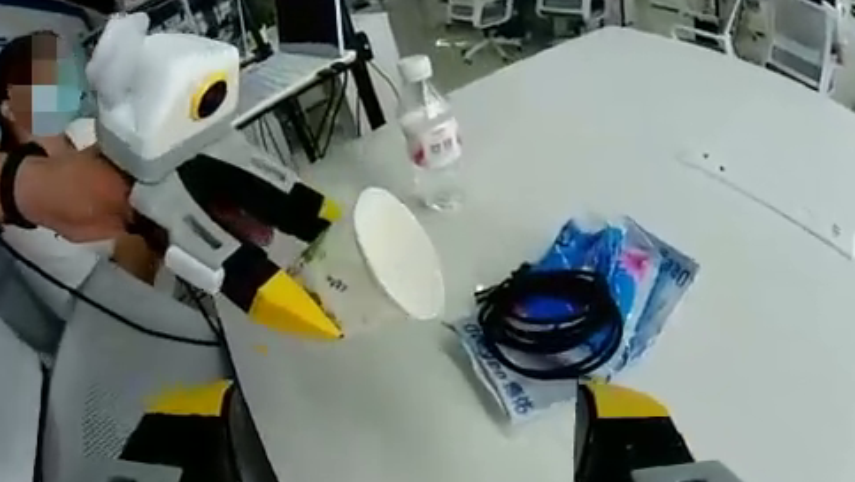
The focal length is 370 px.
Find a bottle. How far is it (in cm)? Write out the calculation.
Pixel: (429, 126)
Edge pixels: (406, 138), (456, 126)
Size in the image = sqrt((456 - 406)^2 + (138 - 126)^2) = 51 px
Real size: about 5.3 cm
Distance from the camera = focal length * real size / size in the image = 370 * 5.3 / 51 = 38.5 cm
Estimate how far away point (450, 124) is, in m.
0.372
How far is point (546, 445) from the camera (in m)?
0.213
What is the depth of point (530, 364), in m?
0.236
